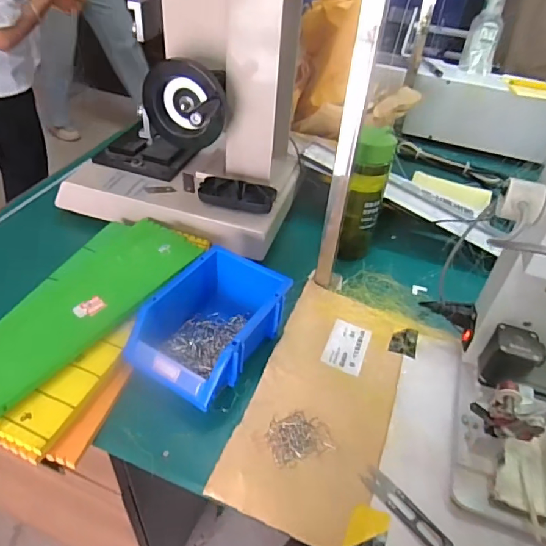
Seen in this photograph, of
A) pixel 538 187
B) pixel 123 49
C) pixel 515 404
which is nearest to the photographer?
pixel 515 404

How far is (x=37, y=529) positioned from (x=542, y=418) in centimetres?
113.0

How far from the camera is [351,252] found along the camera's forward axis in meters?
0.708

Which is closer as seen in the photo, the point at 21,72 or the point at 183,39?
the point at 183,39

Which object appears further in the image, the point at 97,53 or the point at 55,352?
the point at 97,53

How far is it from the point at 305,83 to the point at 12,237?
57.3 cm

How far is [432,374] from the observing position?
568 millimetres

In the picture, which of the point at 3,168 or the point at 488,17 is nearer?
the point at 488,17

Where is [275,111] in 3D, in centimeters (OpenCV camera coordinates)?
(0.3, -22.3, 63.6)

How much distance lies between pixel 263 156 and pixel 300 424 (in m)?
0.384

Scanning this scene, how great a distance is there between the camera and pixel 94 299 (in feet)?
1.785

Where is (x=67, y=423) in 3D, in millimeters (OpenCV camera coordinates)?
(-207, 151, 463)

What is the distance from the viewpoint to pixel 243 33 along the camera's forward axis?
581 mm

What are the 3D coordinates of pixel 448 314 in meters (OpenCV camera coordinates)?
(0.221, 0.052, 0.589)

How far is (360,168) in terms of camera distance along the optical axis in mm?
630

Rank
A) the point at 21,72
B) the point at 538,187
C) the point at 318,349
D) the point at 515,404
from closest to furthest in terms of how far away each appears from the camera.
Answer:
the point at 515,404, the point at 538,187, the point at 318,349, the point at 21,72

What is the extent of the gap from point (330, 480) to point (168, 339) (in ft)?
0.800

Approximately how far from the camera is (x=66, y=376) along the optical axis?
0.492 meters

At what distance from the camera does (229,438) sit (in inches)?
19.42

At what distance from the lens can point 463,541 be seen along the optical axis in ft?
1.458

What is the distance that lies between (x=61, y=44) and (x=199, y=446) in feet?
7.744

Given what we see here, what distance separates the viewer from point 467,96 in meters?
0.917

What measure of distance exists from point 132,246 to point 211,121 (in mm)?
203
